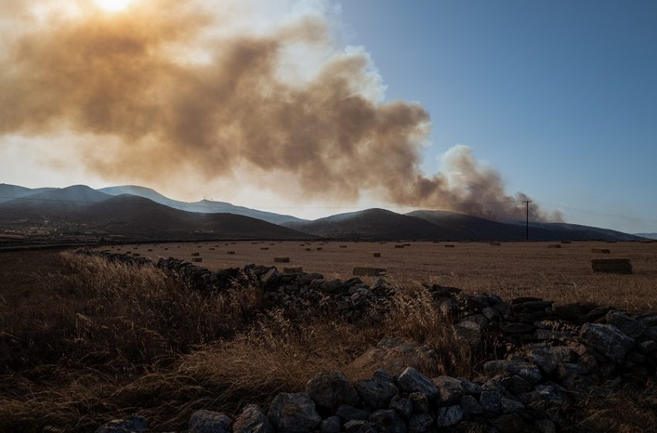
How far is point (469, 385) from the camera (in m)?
5.340
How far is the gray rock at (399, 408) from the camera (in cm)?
486.3
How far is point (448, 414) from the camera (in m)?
4.934
